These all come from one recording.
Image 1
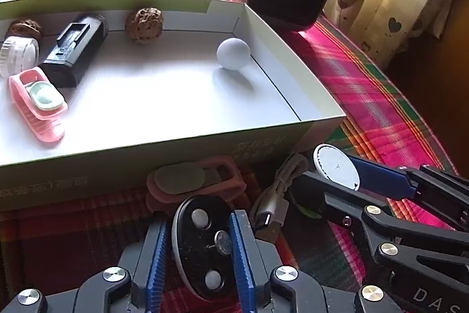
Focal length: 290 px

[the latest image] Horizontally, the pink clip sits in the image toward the left.
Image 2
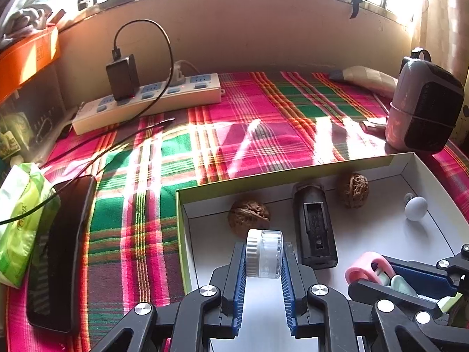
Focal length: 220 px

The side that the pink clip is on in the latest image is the right.
